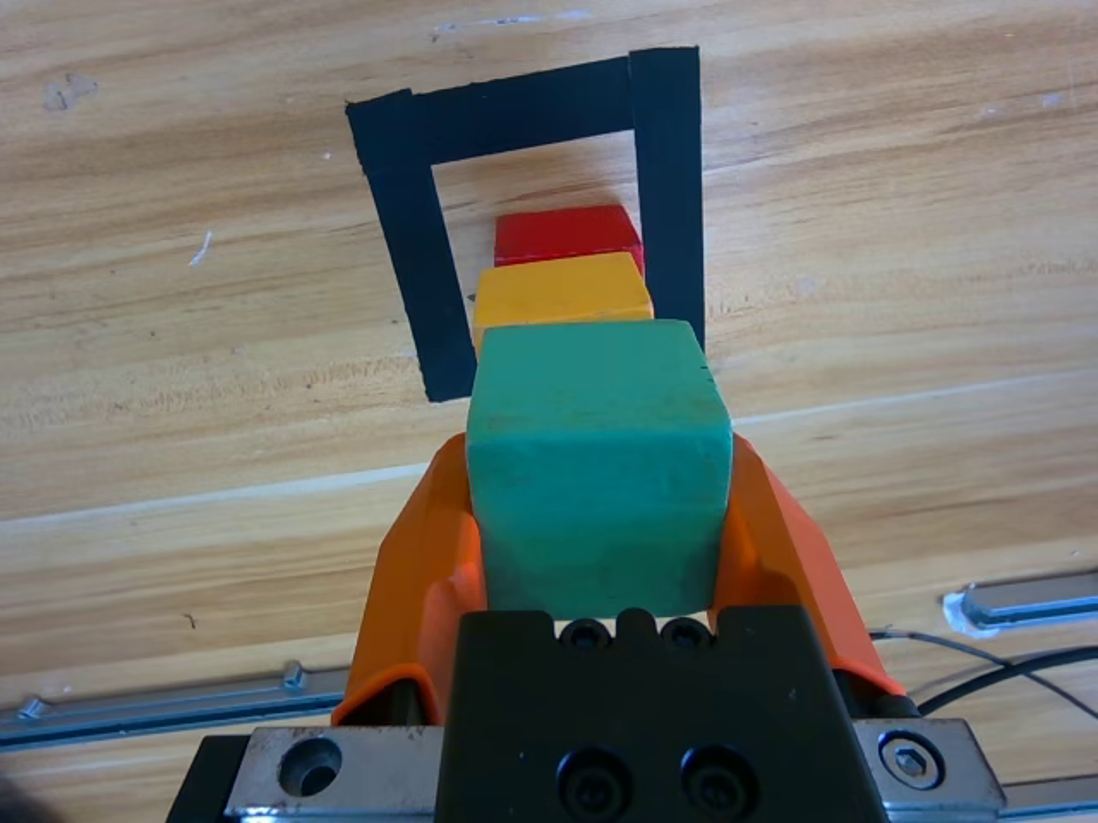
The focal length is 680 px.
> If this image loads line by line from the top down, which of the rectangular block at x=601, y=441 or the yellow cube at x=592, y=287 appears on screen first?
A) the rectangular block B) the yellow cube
B)
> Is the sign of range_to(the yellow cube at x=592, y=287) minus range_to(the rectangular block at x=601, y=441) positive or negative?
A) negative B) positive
B)
